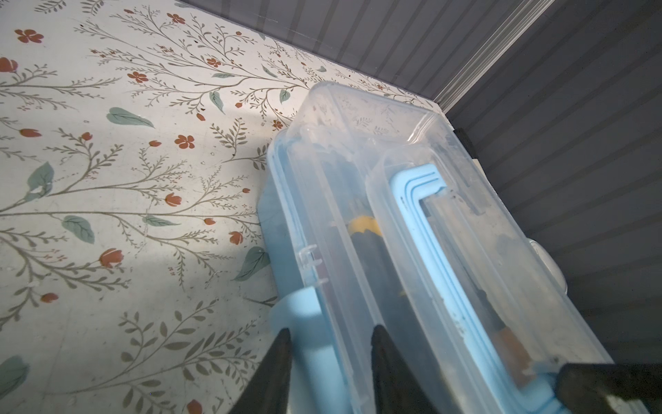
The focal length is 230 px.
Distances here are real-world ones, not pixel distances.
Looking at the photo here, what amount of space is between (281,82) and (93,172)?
0.803 feet

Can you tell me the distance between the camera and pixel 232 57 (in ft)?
1.022

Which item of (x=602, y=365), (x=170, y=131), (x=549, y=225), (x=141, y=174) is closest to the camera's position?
(x=602, y=365)

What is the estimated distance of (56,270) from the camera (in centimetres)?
13.6

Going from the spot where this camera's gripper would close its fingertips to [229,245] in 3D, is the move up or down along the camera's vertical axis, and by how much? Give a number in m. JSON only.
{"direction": "up", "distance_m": 0.022}

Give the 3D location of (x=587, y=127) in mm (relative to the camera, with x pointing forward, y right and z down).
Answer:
(460, 507, -148)

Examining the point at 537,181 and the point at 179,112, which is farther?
the point at 537,181

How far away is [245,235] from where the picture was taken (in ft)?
0.658

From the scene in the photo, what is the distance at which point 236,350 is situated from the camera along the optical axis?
0.158 meters

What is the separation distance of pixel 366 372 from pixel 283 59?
1.334 feet

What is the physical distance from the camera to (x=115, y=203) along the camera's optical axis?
6.54 inches

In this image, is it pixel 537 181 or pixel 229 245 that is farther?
pixel 537 181

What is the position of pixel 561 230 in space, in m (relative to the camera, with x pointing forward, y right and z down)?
(0.493, 0.489, 0.047)

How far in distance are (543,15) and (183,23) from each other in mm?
716

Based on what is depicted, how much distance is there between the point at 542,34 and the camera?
0.515 m

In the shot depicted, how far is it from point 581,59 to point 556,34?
7.6 centimetres

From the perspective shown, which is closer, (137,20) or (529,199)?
(137,20)

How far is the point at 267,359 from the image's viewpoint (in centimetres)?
7.5

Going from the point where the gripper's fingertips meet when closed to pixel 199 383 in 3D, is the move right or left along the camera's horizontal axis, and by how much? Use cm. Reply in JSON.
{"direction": "left", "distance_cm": 8.0}

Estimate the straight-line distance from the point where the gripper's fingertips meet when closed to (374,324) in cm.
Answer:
2.1

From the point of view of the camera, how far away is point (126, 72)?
0.223 metres

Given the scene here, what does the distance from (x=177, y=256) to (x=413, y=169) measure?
0.172m

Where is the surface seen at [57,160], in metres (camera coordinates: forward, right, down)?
(0.162, -0.192, -0.031)

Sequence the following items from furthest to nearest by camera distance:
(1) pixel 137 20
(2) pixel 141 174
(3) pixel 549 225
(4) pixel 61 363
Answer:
1. (3) pixel 549 225
2. (1) pixel 137 20
3. (2) pixel 141 174
4. (4) pixel 61 363

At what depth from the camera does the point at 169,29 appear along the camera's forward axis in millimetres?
280

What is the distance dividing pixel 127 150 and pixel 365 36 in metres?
0.472

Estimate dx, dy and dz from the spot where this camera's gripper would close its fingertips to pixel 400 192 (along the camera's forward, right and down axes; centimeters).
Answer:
(2.6, 3.7, -5.8)
